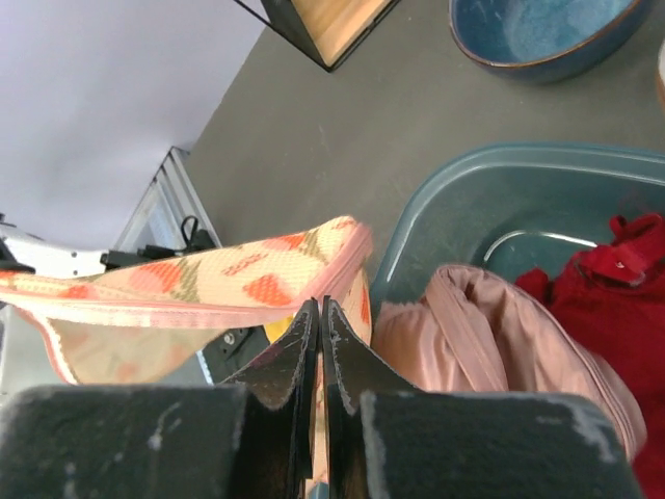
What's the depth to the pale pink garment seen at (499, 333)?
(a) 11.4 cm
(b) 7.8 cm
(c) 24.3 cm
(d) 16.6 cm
c
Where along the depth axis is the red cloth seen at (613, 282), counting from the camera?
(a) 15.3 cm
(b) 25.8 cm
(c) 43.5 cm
b
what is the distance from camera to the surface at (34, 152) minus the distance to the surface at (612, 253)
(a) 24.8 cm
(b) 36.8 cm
b
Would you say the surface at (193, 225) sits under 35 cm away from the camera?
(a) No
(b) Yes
a
